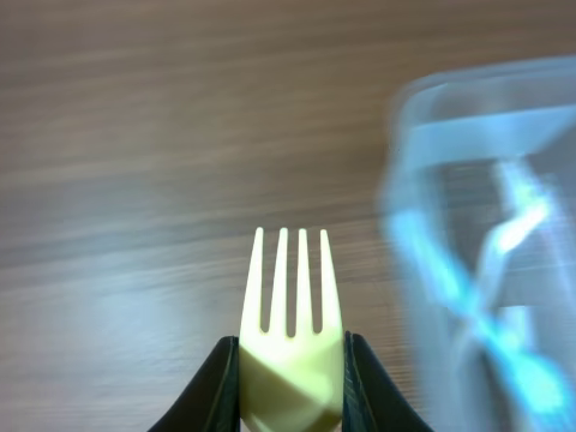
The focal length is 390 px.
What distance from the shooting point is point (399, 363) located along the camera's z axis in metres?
0.237

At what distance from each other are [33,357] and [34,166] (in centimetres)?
13.4

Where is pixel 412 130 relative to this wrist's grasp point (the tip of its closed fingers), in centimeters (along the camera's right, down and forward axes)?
(6.3, -7.8, 10.2)

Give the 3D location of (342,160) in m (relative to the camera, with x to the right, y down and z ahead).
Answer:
(0.039, -0.040, 0.277)

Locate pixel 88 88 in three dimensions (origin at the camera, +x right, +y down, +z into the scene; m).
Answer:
(-0.155, -0.099, 0.303)

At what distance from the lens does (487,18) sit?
307 millimetres

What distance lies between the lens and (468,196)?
263 millimetres

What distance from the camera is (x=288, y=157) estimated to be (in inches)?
10.98

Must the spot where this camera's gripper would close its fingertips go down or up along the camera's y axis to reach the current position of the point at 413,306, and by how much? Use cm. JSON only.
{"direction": "down", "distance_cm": 2.4}

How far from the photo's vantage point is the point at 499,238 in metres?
0.255

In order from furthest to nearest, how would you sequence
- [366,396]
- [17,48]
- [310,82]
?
[17,48], [310,82], [366,396]

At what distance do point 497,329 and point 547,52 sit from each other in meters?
0.218

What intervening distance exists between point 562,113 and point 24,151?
0.356 m

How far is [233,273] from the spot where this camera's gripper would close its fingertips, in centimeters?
16.6

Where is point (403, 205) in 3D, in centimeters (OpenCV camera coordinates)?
(7.9, -0.7, 26.3)

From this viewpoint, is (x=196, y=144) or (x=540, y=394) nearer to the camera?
(x=540, y=394)

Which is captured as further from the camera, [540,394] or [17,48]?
[17,48]

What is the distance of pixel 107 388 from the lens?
0.241 metres

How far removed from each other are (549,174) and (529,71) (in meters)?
0.118

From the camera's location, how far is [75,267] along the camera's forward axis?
264mm

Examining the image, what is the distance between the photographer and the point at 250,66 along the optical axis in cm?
30.2

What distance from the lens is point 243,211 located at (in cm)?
26.9

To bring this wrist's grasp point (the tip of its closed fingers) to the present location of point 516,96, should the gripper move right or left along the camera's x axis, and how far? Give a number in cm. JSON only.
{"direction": "right", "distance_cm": 11.3}

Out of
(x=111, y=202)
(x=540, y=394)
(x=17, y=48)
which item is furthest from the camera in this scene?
(x=17, y=48)

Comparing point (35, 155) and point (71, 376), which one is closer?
point (71, 376)

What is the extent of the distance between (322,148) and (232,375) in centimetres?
22.1

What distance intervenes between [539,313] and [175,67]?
0.310m
